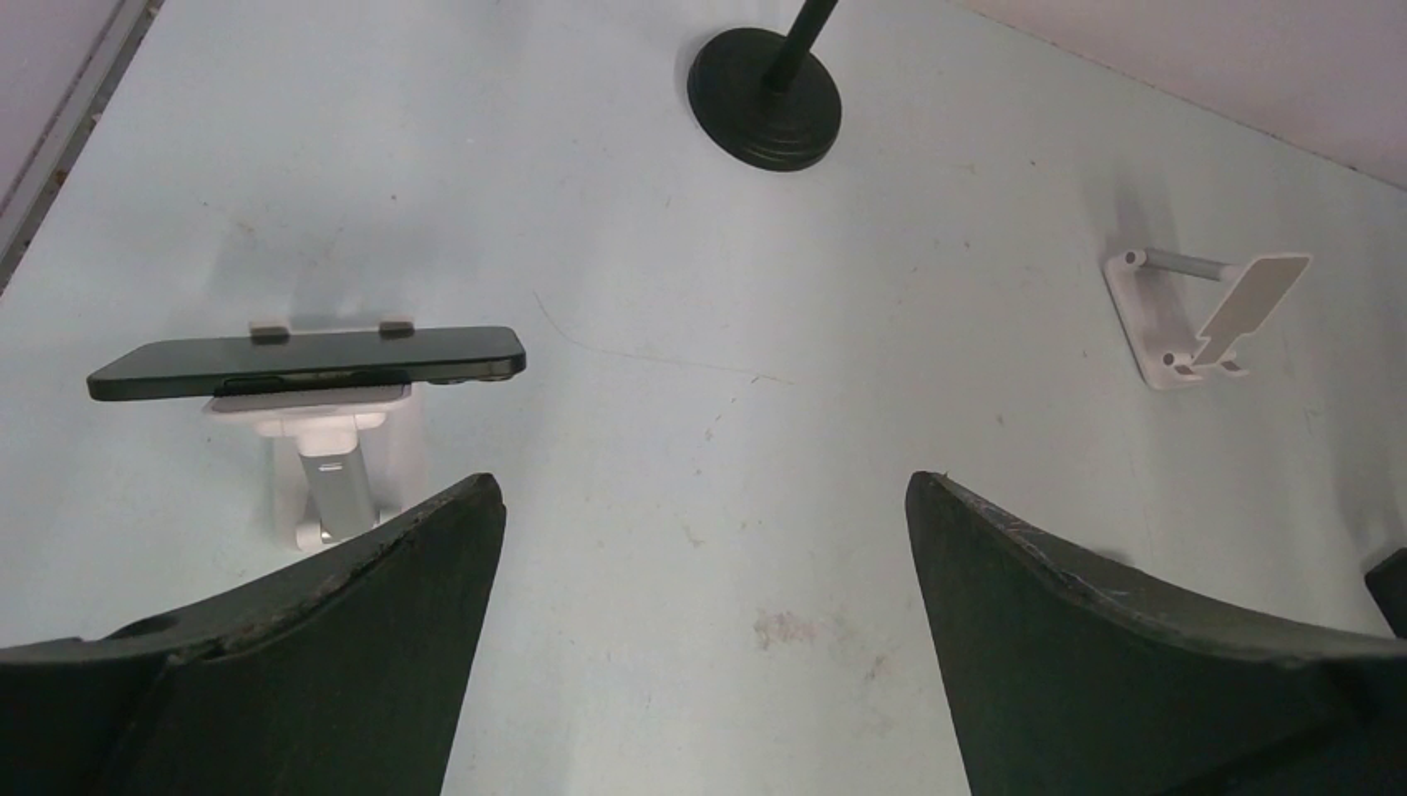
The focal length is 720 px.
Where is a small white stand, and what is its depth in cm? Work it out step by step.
Location: (1180, 355)
Edge pixels: (1203, 380), (1207, 261)
Apparent size = sqrt((1207 - 1203)^2 + (380 - 261)^2) = 119 px
Real size: about 8.8 cm
Distance = focal length * real size / apparent size = 720 * 8.8 / 119 = 53.2 cm
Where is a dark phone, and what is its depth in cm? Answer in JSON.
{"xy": [221, 365], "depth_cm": 25.7}
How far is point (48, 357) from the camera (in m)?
0.323
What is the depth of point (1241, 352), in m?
0.588
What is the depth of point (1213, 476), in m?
0.532
